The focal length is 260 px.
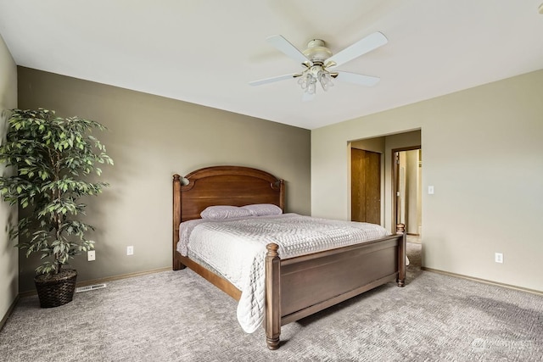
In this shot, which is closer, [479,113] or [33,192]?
[33,192]

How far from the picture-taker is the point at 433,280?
10.6 ft

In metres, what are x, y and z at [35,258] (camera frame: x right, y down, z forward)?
(-2.46, 0.80, 2.73)

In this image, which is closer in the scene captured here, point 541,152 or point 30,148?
point 30,148

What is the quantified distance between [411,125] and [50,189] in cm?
444

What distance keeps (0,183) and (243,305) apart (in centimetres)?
214

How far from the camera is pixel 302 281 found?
2072 mm

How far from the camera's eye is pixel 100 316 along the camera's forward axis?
7.44 feet

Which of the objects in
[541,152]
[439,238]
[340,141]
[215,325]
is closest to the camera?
[215,325]

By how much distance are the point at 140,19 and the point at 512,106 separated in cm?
384

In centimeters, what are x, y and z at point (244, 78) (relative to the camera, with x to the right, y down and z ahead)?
(-30, -116, 297)

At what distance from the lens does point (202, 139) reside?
12.9 ft

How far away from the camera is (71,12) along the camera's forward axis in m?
1.90

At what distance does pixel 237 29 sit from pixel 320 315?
2.48 metres

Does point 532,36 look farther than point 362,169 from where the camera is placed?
No

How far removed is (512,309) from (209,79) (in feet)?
12.5

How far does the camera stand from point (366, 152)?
5520mm

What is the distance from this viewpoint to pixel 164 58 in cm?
253

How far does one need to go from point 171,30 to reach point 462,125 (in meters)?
3.49

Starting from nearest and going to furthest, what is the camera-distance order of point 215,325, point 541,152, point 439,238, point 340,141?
1. point 215,325
2. point 541,152
3. point 439,238
4. point 340,141

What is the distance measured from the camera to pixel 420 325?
7.00 feet

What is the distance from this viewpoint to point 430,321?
2188mm

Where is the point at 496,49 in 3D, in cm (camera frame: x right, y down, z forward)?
(201, -118, 234)
